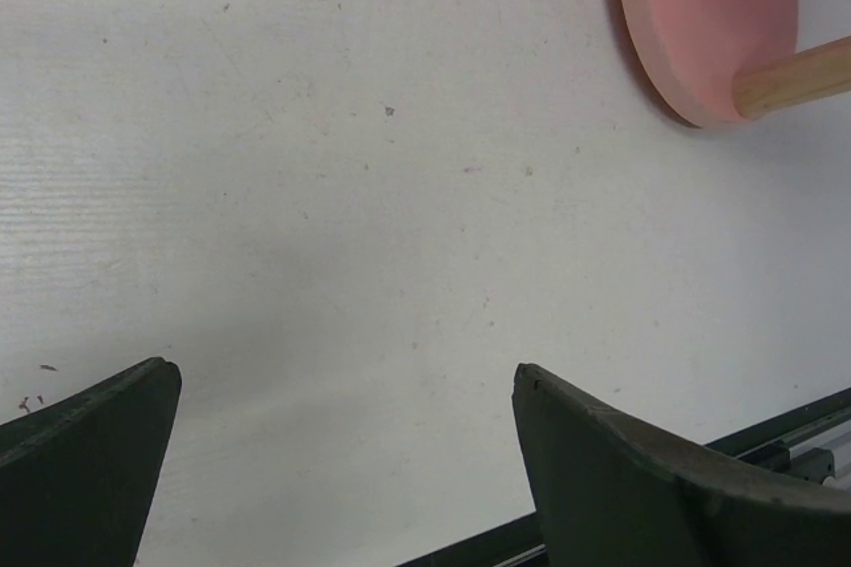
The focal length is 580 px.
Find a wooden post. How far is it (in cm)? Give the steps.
Pixel: (831, 65)
Opposite edges: (826, 43), (841, 91)
Size in the image = sqrt((841 - 826)**2 + (91 - 43)**2) = 50 px
Actual size ~ 2.9 cm
Depth = focal length * actual size / size in the image = 580 * 2.9 / 50 = 33.6 cm
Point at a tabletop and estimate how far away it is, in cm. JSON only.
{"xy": [347, 375], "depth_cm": 26.7}
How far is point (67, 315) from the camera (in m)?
0.210
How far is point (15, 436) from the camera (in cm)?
9.3
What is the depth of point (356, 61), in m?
0.268
